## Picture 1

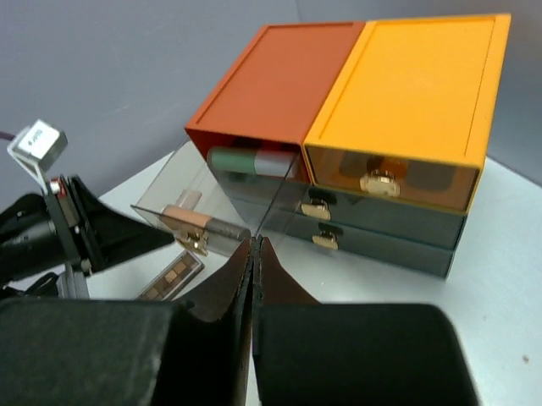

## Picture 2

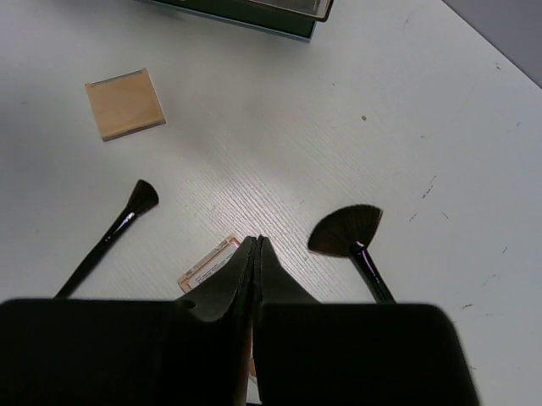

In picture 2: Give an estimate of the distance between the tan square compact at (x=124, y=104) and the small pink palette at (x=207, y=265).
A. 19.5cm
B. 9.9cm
A. 19.5cm
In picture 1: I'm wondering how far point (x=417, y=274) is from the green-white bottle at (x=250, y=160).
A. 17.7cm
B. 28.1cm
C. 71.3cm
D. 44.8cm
B. 28.1cm
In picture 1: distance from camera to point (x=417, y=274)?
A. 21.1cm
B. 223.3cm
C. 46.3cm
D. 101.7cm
C. 46.3cm
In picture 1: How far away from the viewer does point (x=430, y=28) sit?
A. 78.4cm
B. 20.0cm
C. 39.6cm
C. 39.6cm
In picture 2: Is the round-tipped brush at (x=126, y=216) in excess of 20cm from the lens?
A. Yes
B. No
A. Yes
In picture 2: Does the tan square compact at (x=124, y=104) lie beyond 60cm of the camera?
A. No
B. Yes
A. No
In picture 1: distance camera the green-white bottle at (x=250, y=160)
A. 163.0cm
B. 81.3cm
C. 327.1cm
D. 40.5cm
D. 40.5cm
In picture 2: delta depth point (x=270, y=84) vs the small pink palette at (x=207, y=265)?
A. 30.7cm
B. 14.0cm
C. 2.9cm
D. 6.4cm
D. 6.4cm
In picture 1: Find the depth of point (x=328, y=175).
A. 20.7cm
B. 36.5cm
B. 36.5cm
